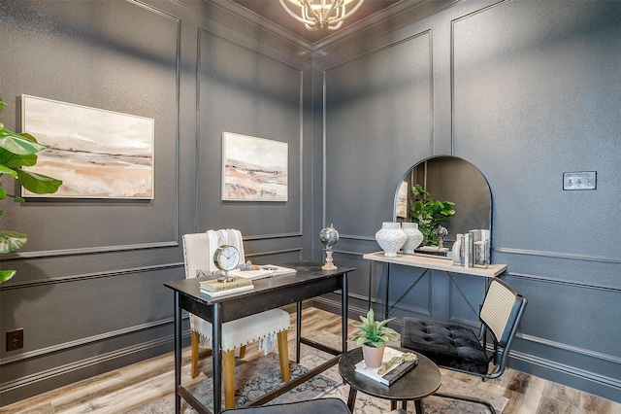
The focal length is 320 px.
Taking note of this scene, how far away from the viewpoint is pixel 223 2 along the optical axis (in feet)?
10.3

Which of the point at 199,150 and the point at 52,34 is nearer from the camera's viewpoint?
the point at 52,34

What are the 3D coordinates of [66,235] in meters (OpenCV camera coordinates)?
(-1.76, 0.21, 2.32)

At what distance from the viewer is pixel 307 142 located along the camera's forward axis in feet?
13.5

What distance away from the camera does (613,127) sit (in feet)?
7.30

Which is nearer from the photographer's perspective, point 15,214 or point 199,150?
point 15,214

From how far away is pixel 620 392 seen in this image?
2.16m

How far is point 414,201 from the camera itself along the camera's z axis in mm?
3240

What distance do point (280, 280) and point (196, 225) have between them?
134 cm

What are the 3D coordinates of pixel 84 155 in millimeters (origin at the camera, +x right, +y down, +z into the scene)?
(-1651, -380, 2361)

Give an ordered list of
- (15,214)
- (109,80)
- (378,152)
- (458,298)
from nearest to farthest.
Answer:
1. (15,214)
2. (109,80)
3. (458,298)
4. (378,152)

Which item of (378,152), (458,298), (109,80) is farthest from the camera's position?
(378,152)

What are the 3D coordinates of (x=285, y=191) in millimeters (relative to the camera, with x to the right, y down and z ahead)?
(-294, -179, 3840)

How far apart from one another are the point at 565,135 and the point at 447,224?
1114mm

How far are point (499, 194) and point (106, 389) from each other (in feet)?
11.0

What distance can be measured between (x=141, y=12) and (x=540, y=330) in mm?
4112

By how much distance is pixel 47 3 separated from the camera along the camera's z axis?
7.33ft

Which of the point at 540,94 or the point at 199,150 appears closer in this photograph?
the point at 540,94

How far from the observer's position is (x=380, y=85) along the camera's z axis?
11.5 ft

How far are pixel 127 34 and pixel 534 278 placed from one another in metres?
3.78

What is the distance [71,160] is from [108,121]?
1.31ft

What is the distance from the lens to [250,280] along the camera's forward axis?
1.93 metres

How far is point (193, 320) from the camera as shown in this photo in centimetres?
226
